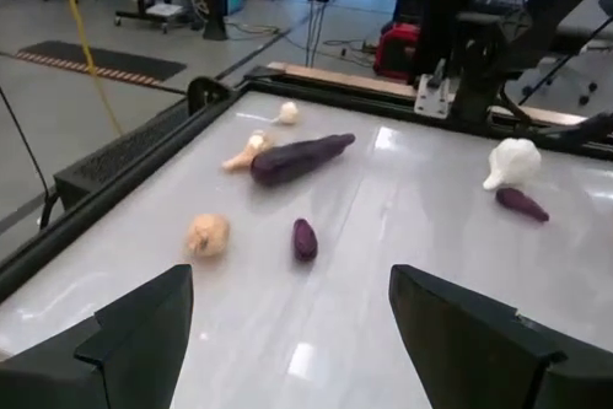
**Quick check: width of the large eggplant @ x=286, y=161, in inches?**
1.5 in.

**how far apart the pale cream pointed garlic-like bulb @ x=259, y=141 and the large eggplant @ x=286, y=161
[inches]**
2.0 in.

